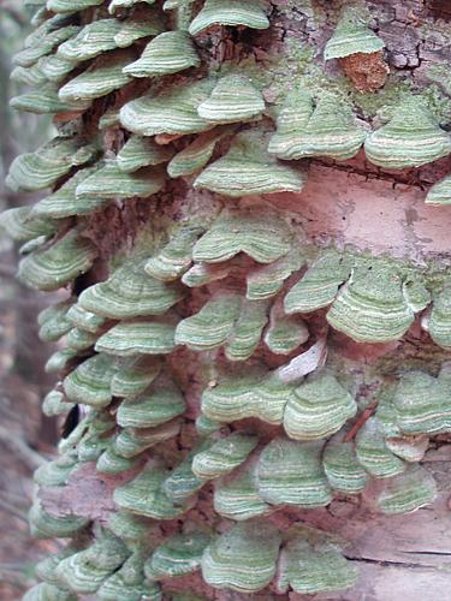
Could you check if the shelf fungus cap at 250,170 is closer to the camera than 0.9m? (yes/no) yes
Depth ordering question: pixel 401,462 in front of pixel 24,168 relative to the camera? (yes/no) yes
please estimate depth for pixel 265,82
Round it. approx. 0.57m
